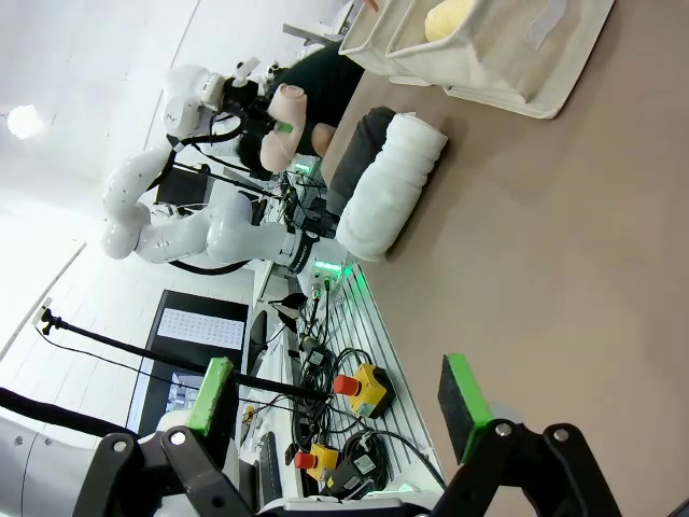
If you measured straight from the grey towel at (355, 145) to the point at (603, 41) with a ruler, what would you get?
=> around 471 mm
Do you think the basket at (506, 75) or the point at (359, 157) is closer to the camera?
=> the basket at (506, 75)
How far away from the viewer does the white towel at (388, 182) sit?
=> around 508 mm
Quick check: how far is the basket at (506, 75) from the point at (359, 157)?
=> around 388 mm
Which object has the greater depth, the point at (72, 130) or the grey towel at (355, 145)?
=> the point at (72, 130)
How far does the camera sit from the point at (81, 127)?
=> around 3779 mm
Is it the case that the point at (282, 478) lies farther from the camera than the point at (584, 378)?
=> yes
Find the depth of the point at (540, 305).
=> around 293 mm
